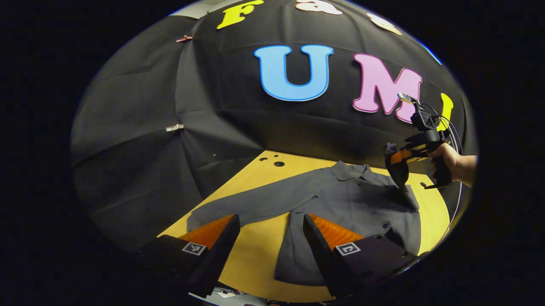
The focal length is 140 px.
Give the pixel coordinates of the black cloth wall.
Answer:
(140, 140)

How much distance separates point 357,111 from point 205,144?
794 mm

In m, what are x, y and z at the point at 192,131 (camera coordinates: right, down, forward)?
(-0.434, -0.154, 0.643)

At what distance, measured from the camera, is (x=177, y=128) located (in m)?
0.58

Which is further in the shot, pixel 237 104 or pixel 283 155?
pixel 283 155

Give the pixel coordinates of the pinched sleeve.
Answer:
[398, 172]

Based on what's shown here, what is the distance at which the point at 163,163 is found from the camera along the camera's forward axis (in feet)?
1.78

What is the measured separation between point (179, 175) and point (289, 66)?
82.4 cm

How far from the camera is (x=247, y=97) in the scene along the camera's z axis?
61.1 centimetres

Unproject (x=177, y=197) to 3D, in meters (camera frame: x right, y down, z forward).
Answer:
(-0.542, 0.272, 0.608)

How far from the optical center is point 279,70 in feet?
1.57

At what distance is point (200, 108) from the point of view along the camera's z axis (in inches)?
25.29

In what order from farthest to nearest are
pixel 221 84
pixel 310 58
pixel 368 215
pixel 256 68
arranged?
pixel 221 84 → pixel 256 68 → pixel 310 58 → pixel 368 215

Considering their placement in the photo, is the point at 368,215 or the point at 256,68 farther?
the point at 256,68

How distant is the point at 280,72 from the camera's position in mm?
481

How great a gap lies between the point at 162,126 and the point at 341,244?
2.582ft

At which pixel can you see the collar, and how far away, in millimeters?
[351,171], 576 millimeters

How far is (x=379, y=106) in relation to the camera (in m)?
0.40

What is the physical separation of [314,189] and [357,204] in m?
0.17

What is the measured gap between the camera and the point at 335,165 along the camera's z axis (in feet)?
2.02
